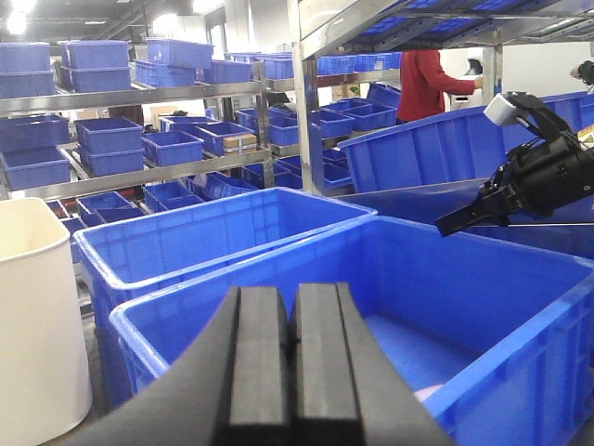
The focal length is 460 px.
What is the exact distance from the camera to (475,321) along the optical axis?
599 mm

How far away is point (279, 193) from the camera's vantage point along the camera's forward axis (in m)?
0.985

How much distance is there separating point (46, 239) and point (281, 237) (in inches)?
18.27

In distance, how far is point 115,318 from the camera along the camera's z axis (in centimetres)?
45.6

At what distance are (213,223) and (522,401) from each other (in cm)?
64.4

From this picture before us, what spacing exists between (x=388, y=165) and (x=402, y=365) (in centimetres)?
51.4

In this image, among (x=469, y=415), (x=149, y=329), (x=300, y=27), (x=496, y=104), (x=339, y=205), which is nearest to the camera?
(x=469, y=415)

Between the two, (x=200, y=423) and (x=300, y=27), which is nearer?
(x=200, y=423)

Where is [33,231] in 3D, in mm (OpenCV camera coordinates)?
(-425, 47, 775)

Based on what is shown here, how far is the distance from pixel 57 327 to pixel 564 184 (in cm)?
52.9

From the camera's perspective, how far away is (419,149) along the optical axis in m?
0.941

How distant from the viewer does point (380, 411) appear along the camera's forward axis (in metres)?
0.073

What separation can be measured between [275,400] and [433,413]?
25.7 cm

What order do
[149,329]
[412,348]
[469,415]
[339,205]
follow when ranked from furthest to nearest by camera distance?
[339,205] → [412,348] → [149,329] → [469,415]

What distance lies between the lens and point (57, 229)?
24.00 inches

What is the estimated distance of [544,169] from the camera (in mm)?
413

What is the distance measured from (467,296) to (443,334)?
78 mm

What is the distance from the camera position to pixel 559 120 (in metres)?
0.419

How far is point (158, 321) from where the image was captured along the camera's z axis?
50.3 centimetres

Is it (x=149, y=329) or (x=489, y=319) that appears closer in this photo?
(x=149, y=329)

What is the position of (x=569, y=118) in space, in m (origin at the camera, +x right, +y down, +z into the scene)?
(0.528, -0.160, 0.876)

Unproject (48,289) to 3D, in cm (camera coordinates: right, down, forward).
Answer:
(-25.7, 9.2, 49.7)

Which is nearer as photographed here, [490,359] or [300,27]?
[490,359]
